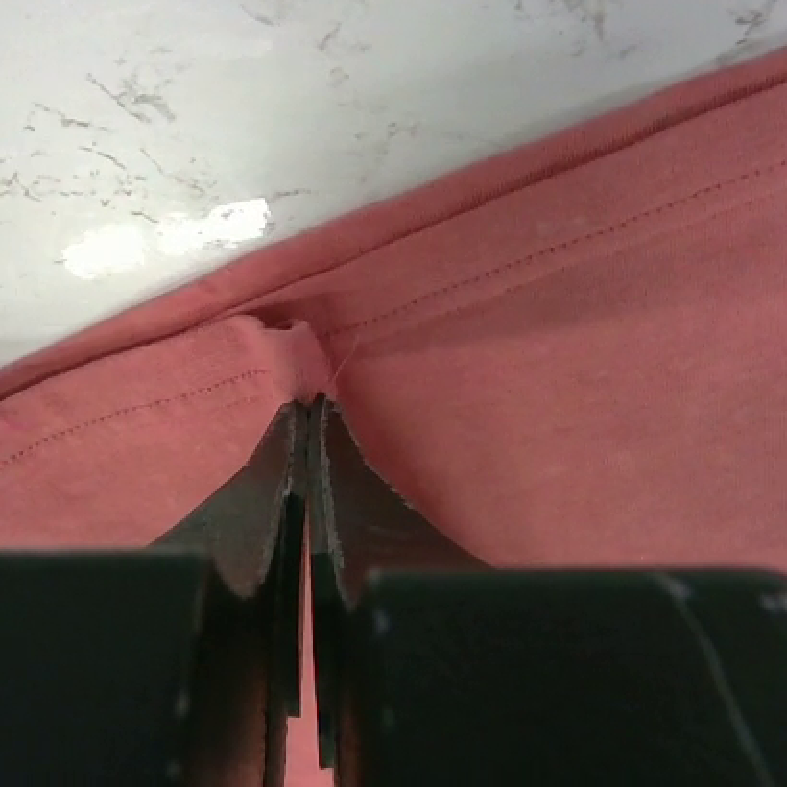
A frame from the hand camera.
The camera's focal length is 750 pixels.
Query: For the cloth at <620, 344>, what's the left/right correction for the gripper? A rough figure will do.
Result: Something like 0.07 m to the right.
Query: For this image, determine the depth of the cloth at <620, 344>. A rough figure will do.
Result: Looks like 0.16 m.
